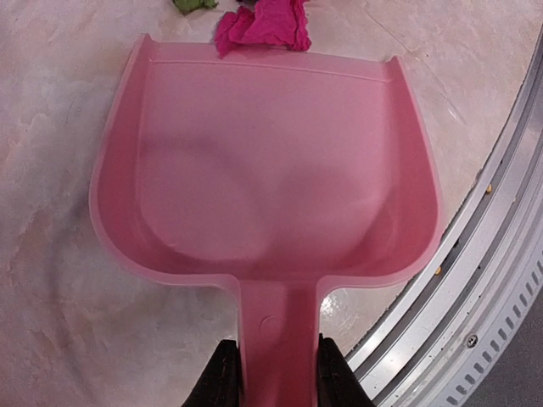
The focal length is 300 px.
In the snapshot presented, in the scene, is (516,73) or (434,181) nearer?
(434,181)

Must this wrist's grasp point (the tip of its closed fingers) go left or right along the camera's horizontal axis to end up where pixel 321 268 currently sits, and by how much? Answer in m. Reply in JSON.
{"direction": "right", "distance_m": 0.020}

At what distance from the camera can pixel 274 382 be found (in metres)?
0.072

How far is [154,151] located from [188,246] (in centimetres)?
4.8

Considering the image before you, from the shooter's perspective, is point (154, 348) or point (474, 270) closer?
point (154, 348)

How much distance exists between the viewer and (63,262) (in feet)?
0.447

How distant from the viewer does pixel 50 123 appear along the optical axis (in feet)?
0.439

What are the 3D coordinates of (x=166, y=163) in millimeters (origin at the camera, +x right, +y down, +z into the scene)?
(-49, -19, 133)

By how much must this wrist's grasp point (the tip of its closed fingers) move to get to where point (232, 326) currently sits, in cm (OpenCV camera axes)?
(-2.2, 1.4, 5.4)

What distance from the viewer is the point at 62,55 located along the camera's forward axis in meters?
0.133

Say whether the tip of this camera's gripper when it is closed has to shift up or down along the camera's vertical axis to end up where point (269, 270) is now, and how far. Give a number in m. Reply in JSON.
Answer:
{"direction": "up", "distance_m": 0.023}

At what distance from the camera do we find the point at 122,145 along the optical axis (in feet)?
0.380

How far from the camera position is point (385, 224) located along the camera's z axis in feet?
0.445

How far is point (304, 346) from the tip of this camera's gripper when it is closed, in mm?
17

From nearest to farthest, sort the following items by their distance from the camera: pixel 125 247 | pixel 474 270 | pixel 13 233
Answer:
1. pixel 125 247
2. pixel 13 233
3. pixel 474 270

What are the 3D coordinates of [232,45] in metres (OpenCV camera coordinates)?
(-0.021, -0.084, 0.143)

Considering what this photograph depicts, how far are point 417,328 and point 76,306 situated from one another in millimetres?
205

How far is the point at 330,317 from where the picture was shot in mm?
155

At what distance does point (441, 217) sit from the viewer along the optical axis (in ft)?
0.346

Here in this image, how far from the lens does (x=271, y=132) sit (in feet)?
0.460

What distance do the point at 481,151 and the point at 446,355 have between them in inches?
5.60

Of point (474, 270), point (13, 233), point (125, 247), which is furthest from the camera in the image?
point (474, 270)

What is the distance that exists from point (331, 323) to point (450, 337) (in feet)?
0.303

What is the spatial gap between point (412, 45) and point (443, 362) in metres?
0.214

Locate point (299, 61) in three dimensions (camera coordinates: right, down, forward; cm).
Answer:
(1.5, -7.6, 14.8)

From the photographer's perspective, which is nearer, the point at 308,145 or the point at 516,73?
the point at 308,145

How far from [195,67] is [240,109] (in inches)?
1.37
